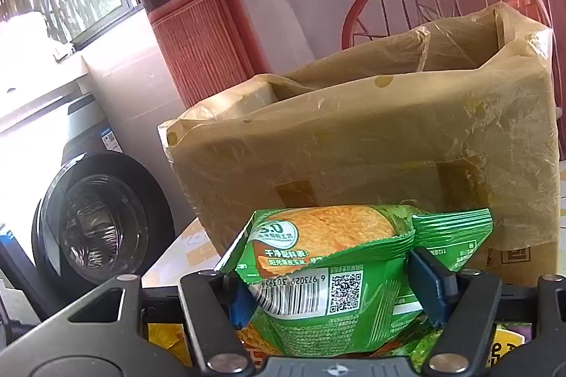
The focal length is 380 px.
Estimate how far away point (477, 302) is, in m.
0.08
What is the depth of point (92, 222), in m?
1.13
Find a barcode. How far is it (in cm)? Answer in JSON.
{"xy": [345, 287], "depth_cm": 11.5}
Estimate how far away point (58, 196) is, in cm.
77.5
